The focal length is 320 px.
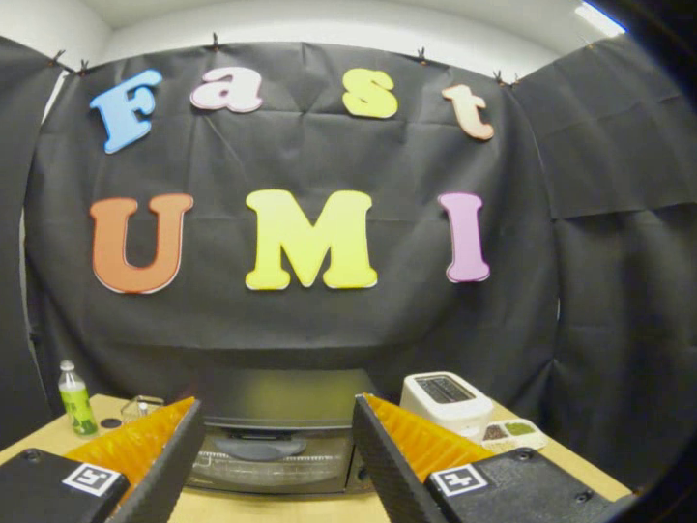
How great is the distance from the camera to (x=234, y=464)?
332 mm

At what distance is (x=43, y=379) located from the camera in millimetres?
549

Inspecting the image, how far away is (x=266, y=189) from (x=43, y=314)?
79.2cm

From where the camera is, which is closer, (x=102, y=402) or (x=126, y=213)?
(x=102, y=402)

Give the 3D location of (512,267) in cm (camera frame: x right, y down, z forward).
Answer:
(55.4, 0.9, 96.0)

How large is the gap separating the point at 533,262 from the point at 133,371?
1286mm

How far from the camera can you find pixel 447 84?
1042 millimetres

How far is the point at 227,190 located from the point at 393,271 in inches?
20.15

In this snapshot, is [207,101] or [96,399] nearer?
[96,399]

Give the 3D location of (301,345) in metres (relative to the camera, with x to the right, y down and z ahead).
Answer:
(-0.111, 0.235, 0.741)

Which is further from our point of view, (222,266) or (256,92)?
(256,92)

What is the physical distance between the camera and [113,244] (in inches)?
26.53

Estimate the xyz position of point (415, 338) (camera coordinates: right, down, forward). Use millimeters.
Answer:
(188, 234, 828)

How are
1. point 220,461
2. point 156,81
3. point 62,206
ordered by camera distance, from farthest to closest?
point 156,81 > point 62,206 > point 220,461

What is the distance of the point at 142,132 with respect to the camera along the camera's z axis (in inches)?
29.63

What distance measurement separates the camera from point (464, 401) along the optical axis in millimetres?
452

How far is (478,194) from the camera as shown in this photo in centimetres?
95.4

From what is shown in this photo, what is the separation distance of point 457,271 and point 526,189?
0.510 meters

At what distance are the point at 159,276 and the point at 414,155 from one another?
2.782ft

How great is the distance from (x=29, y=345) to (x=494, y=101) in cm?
196.3

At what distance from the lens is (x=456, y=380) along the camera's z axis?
0.555m

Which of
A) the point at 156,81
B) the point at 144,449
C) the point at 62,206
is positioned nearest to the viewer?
the point at 144,449

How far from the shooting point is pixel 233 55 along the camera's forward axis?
33.82 inches
